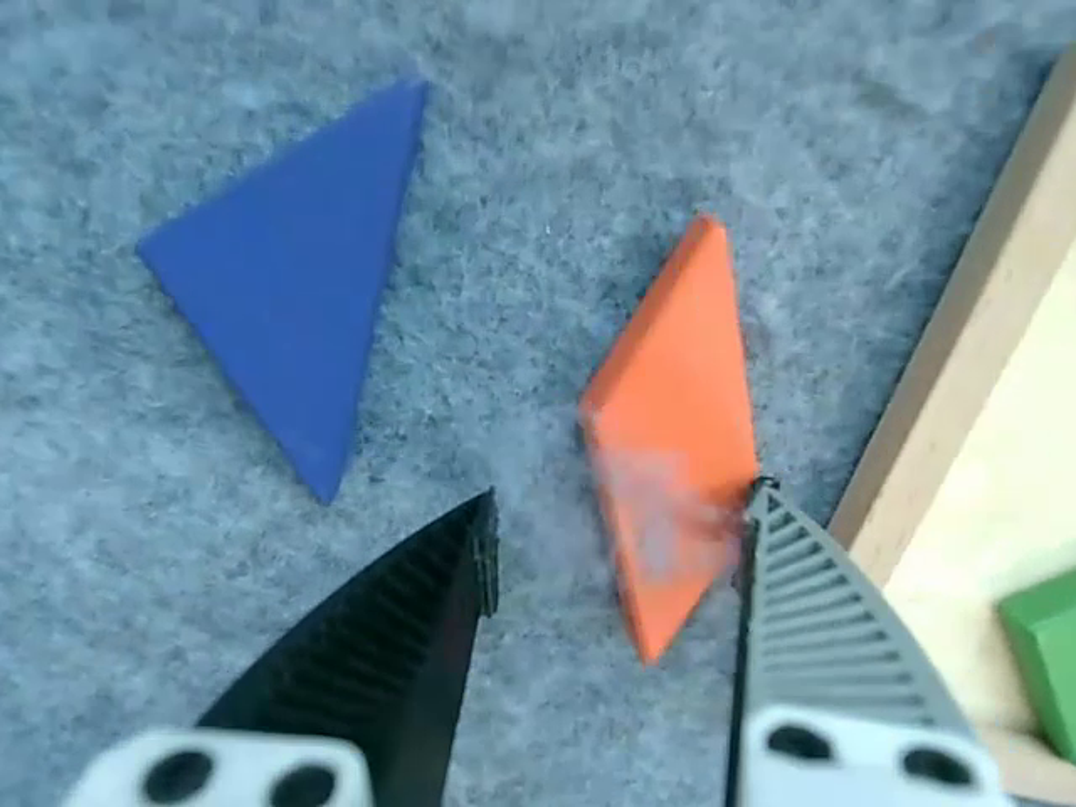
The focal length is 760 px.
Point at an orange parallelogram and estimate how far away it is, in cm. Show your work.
Pixel: (673, 422)
Opposite edges: (589, 450), (752, 430)
Size in the image = sqrt((752 - 589)^2 + (450 - 430)^2) = 164 px
Physical size ≈ 2.5 cm
Distance from the camera = focal length * physical size / size in the image = 760 * 2.5 / 164 = 11.6 cm
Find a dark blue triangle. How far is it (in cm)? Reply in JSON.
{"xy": [295, 271], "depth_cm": 10.3}
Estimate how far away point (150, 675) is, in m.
0.135
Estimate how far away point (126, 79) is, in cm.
10.2
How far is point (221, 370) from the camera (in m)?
0.116
